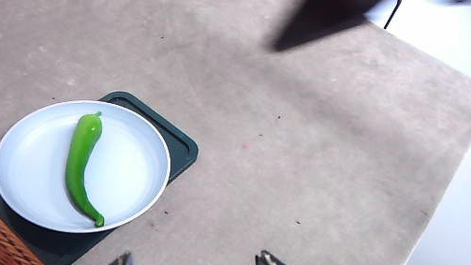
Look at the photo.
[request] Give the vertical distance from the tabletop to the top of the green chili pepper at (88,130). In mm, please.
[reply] ~31 millimetres
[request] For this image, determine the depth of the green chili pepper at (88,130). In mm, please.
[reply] ~531 millimetres
